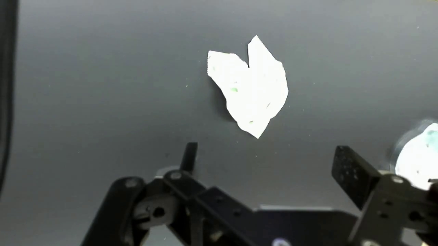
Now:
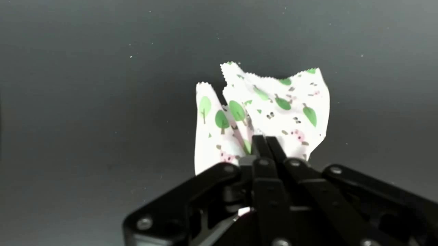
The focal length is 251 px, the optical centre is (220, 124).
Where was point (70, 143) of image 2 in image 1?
[144, 139]
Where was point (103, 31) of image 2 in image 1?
[172, 71]
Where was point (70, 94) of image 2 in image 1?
[149, 108]
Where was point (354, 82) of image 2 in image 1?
[312, 97]
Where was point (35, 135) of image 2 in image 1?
[123, 134]
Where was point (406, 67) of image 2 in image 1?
[339, 88]
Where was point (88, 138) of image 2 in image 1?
[156, 135]
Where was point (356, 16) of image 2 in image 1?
[311, 61]
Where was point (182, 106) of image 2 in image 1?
[214, 113]
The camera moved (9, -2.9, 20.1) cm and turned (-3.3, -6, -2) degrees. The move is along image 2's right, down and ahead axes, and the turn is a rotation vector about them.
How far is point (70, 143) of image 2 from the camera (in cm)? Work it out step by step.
Match in image 1: (144, 139)
Lens distortion: small
Corrected for the turn = (144, 139) rotated by (3.3, 6, 2) degrees = (172, 122)
Disparity in x = 172 - 70 = 102 px
Pixels from centre = 172 - 220 = -48 px
Depth = (focal length * move right - pixels from centre * move ahead) / disparity = (251 * 9 - (-48) * 20.1) / 102 = (2259 - (-964.8)) / 102 = 3223.8 / 102 = 31.6 cm
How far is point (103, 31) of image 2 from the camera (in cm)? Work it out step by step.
Match in image 1: (172, 71)
Lens distortion: small
Corrected for the turn = (172, 71) rotated by (3.3, 6, 2) degrees = (200, 55)
Disparity in x = 200 - 103 = 97 px
Pixels from centre = 200 - 220 = -20 px
Depth = (focal length * move right - pixels from centre * move ahead) / disparity = (251 * 9 - (-20) * 20.1) / 97 = (2259 - (-402)) / 97 = 2661 / 97 = 27.4 cm
